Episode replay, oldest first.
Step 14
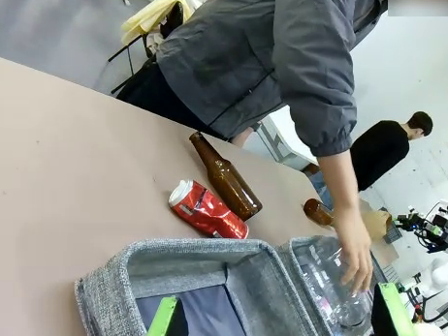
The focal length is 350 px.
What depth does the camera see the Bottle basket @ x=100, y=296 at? 27.0 centimeters or so.
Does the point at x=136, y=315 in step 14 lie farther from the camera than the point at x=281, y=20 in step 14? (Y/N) N
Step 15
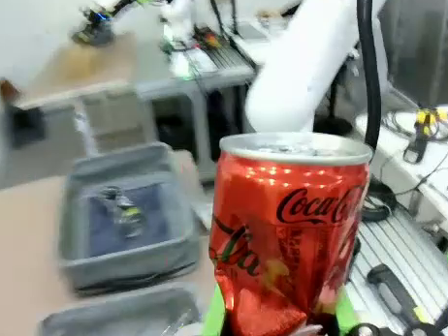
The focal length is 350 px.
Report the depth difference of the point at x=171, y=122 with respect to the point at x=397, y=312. By about 157.1 centimeters.
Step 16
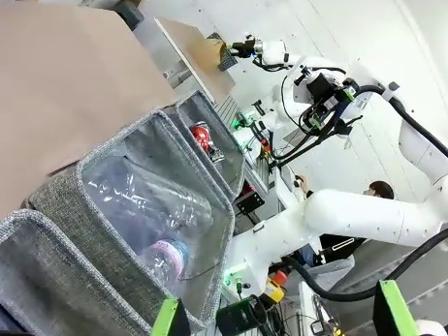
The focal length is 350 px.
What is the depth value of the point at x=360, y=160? The depth is 351.6 centimeters.
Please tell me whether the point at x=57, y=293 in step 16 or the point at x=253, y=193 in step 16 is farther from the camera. That would be the point at x=253, y=193 in step 16.
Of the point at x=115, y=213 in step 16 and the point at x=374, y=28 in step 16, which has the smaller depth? Looks like the point at x=115, y=213 in step 16.
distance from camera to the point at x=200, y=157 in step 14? Maybe 66.6 centimeters.
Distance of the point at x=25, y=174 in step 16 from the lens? Approximately 34.7 centimeters.
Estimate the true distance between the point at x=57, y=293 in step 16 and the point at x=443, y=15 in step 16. About 356.2 centimeters, straight-line.
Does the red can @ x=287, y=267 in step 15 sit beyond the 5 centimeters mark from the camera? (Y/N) Y
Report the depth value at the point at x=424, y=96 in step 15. Approximately 248.1 centimeters.
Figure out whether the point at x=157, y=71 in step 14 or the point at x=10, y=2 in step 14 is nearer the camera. Pretty sure it's the point at x=157, y=71 in step 14.
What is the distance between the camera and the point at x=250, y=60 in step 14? 73.6 centimeters or so.
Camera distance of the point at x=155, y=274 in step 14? The point at x=155, y=274 in step 14 sits about 38.5 centimeters away.
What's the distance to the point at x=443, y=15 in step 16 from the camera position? The camera is 261.4 centimeters from the point at x=443, y=15 in step 16.
